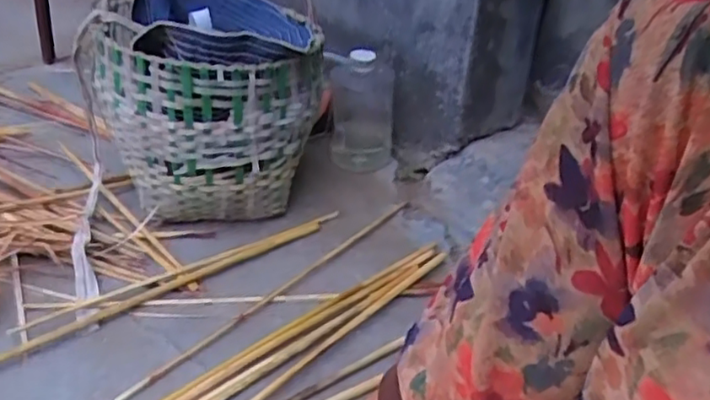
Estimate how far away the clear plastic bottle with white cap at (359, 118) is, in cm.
100.8
